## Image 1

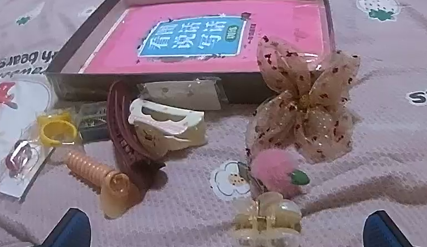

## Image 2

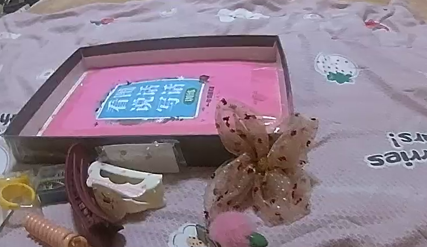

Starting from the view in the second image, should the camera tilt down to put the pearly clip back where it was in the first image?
Yes

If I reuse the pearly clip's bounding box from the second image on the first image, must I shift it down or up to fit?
Up

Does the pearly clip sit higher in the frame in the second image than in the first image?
No

